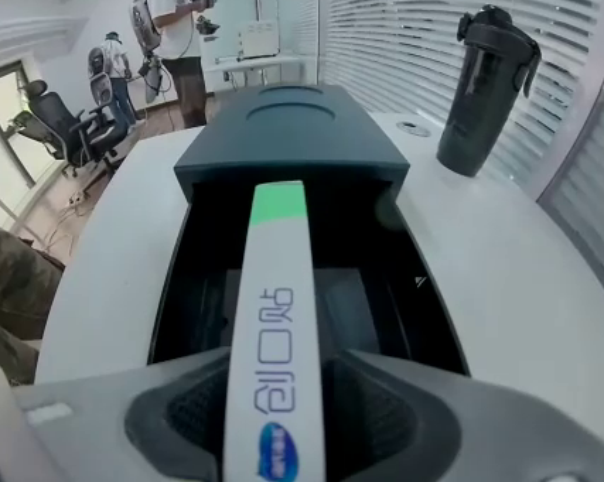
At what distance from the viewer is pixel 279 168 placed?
0.422 ft

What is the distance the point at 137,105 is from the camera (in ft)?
10.37

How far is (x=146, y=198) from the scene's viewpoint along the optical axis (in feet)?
0.69

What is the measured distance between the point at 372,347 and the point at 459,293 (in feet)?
0.28

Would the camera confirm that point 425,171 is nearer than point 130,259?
No

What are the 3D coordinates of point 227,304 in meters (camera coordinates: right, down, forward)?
(-0.053, 0.046, 0.143)

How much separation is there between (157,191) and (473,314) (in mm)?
331

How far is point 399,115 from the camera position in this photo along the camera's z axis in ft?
1.32

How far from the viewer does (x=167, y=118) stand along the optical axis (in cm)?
313.8

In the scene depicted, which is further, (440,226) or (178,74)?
(178,74)

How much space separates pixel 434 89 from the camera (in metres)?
0.39

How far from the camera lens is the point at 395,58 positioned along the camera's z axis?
1.566 feet

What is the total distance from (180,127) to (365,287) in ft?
11.92

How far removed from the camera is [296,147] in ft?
0.45

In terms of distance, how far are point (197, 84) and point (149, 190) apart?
71.60 inches

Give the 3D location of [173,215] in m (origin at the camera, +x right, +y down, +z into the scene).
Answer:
(-0.129, -0.026, 0.192)

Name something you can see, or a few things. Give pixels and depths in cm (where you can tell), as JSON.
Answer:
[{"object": "tray", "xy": [395, 298]}, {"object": "small package", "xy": [279, 341]}, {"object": "teal sleeve", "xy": [283, 136], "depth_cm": 15.0}]

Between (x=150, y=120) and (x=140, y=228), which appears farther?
(x=150, y=120)
